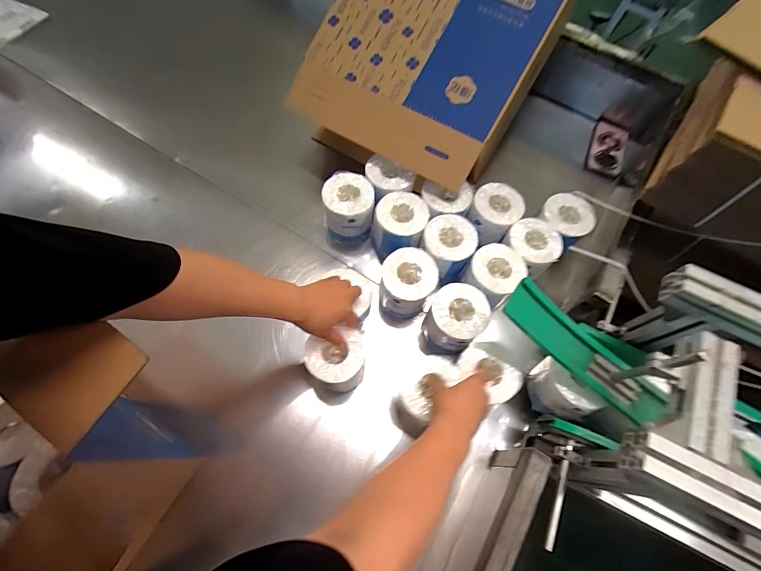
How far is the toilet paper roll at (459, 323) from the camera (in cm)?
67.0
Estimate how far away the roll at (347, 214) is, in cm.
74.7
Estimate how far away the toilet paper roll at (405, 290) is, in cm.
70.2
